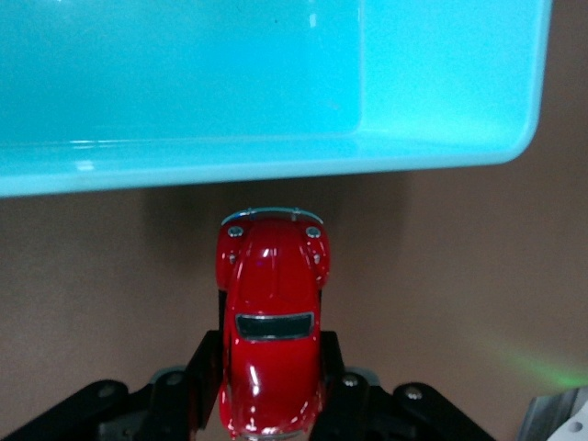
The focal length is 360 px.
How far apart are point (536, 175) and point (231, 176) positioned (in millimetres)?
246

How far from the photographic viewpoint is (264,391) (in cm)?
12.5

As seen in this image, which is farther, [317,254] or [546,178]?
[546,178]

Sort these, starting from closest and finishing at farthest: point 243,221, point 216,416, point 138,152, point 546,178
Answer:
point 138,152, point 243,221, point 216,416, point 546,178

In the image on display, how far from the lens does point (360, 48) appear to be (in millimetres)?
186

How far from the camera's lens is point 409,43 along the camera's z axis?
6.48 inches

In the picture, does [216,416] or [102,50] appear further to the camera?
[216,416]

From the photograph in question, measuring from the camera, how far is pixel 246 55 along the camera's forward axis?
0.551 feet

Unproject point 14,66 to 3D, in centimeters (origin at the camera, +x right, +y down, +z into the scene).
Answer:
(-11.2, -6.1, 13.9)

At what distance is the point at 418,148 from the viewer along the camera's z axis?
0.440ft

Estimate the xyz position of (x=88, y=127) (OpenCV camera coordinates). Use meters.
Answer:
(-0.089, -0.041, 0.152)

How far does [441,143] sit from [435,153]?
22 millimetres

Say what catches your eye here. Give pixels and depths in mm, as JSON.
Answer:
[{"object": "red beetle toy", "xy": [271, 322], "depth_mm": 130}]

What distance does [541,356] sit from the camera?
0.304 meters

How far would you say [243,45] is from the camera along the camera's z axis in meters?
0.166

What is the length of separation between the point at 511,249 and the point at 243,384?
226mm

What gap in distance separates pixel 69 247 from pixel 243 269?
8.3 centimetres

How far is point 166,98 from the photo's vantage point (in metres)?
0.160
